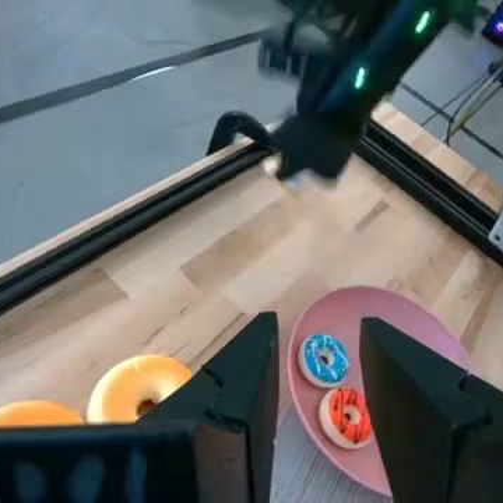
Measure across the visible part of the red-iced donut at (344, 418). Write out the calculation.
Actual span ≈ 4.8 cm
Edges: (345, 389), (345, 447)
Apparent span = 447 - 389 = 58 px
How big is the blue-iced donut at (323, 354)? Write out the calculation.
Actual span ≈ 4.7 cm
Edges: (324, 334), (324, 387)
Apparent span = 387 - 334 = 53 px
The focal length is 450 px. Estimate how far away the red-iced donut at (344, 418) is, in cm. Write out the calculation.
Depth = focal length * actual span / apparent span = 450 * 4.8 / 58 = 37.2 cm
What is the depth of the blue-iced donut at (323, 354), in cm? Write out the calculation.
Depth = focal length * actual span / apparent span = 450 * 4.7 / 53 = 39.9 cm
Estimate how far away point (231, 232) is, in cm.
48.5
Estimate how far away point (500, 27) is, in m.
3.640
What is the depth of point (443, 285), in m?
0.545
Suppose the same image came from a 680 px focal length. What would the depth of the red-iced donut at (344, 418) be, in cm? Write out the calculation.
Depth = focal length * actual span / apparent span = 680 * 4.8 / 58 = 56.3 cm
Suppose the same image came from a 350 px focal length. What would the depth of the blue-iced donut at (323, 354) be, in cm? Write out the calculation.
Depth = focal length * actual span / apparent span = 350 * 4.7 / 53 = 31.0 cm
